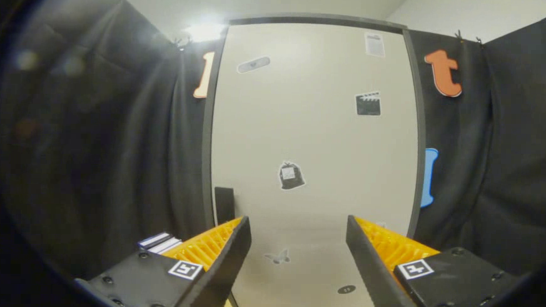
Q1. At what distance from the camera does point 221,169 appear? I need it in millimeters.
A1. Around 329 millimeters.

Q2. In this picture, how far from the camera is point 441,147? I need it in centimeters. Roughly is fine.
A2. Approximately 69 centimeters.

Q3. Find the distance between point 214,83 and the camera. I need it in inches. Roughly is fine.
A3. Close to 13 inches.

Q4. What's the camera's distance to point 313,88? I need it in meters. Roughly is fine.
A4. 0.30 meters from the camera.

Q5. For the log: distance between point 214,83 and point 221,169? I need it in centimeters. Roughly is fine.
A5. Around 17 centimeters, point to point.

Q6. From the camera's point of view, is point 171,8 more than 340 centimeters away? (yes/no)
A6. no

